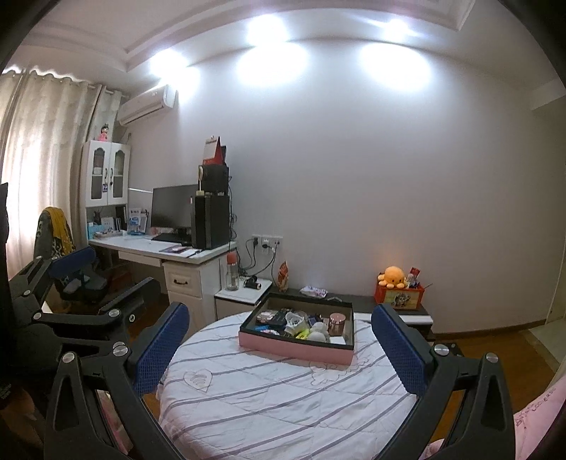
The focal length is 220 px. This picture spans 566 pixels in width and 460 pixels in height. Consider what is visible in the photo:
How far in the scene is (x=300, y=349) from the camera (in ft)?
1.518

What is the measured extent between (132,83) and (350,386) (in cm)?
321.8

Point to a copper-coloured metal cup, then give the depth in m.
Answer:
(337, 324), 0.548 m

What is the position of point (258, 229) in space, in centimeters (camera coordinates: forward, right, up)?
(167.2, -15.9, 9.9)

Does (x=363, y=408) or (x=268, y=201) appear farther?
(x=268, y=201)

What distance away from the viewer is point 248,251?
5.613ft

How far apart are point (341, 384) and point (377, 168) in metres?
1.402

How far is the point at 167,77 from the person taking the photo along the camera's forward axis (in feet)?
5.527

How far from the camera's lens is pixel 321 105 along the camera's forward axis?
54.38 inches

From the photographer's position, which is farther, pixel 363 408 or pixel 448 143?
pixel 448 143

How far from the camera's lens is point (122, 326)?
0.088 meters

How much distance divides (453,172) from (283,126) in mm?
1365

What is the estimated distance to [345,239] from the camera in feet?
4.955

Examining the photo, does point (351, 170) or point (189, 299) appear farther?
point (351, 170)

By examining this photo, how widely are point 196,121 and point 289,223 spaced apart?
1271 mm

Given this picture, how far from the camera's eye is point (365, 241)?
4.839 feet

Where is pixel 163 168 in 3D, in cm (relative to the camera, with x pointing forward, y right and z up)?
(183.7, -113.1, 72.3)

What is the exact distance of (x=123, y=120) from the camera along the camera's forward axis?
1783mm
